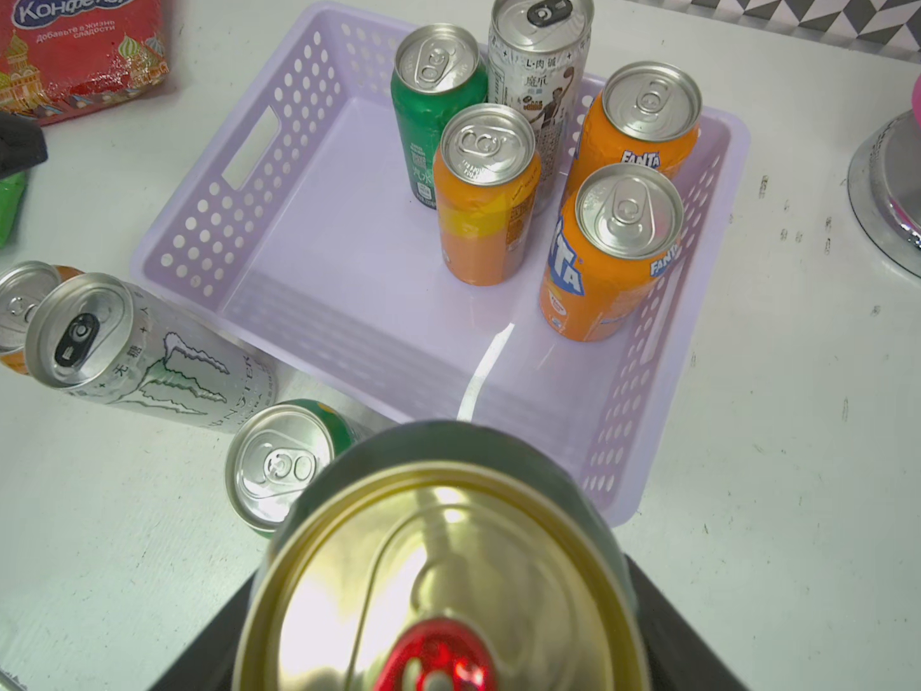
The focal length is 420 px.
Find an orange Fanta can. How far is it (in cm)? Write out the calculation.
Location: (621, 218)
Endpoints: (560, 215), (653, 285)
Size in the image = sqrt((653 - 560)^2 + (285 - 215)^2) = 116 px
Physical size ≈ 6.1 cm
Distance = focal length * physical size / size in the image = 420 * 6.1 / 116 = 22.1 cm
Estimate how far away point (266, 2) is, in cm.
47.2
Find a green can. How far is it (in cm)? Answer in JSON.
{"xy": [438, 82], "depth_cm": 26.1}
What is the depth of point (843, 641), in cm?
25.1
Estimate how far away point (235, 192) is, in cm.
34.1
